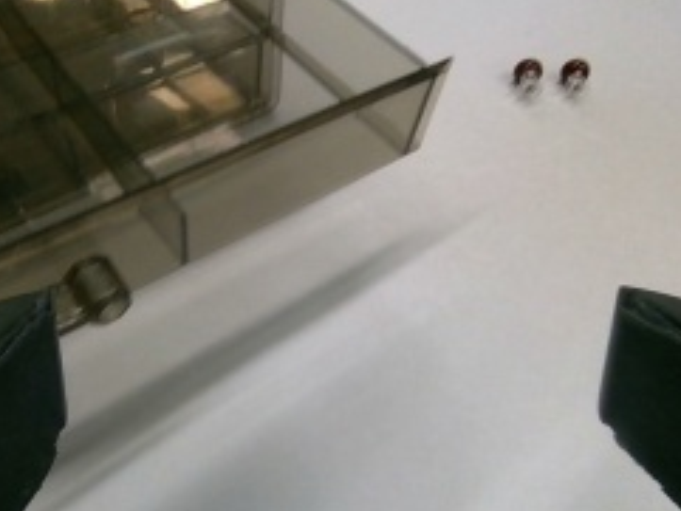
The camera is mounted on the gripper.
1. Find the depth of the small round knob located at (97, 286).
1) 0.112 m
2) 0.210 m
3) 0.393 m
1) 0.112 m
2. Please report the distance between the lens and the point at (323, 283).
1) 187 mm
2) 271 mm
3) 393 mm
1) 187 mm
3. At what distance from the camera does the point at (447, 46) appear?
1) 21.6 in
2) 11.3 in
2) 11.3 in
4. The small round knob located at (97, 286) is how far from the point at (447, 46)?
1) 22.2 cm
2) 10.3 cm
1) 22.2 cm
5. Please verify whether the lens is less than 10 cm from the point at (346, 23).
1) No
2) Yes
1) No
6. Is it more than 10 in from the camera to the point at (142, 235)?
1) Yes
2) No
2) No
